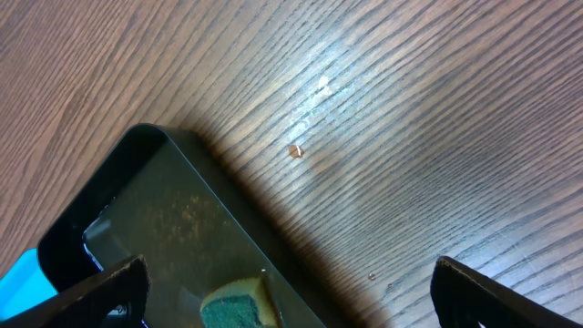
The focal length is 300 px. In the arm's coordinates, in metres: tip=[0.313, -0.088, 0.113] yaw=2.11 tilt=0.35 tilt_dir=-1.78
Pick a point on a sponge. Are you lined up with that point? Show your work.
Sponge: at (235, 306)
Spot straight below the gripper: (334, 180)
Error right in the picture ≈ -0.067 m
Error up in the picture ≈ -0.096 m
Picture right, in the arm's axes = (cos(yaw), sin(yaw)) = (cos(2.11), sin(2.11)) = (-0.513, 0.858)
Picture up, in the arm's axes = (-sin(yaw), cos(yaw)) = (-0.858, -0.513)
Move = error right × picture right + error up × picture up = -0.067 × (-0.513, 0.858) + (-0.096) × (-0.858, -0.513) = (0.117, -0.008) m
Target = tip + move = (0.313, -0.088) + (0.117, -0.008) = (0.430, -0.096) m
Length of the move = √(0.117² + (-0.008)²) = 0.117 m
Lined up (within 0.02 m)? 0.117 ≥ 0.02, so no
